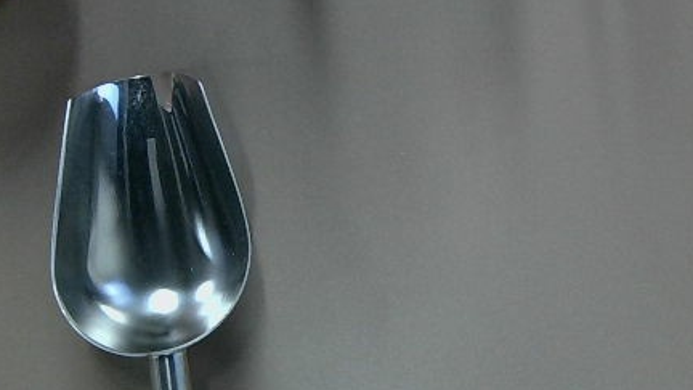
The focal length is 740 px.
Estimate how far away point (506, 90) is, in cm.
41.7
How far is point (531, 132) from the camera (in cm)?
41.7
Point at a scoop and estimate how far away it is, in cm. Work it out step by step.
Location: (149, 225)
Opposite edges: (59, 304), (226, 315)
Size in pixels = √((226 - 59)² + (315 - 304)²) = 167 px
True size ≈ 8.1 cm
Depth = focal length · true size / size in pixels = 740 · 8.1 / 167 = 35.9 cm
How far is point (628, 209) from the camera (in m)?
0.418
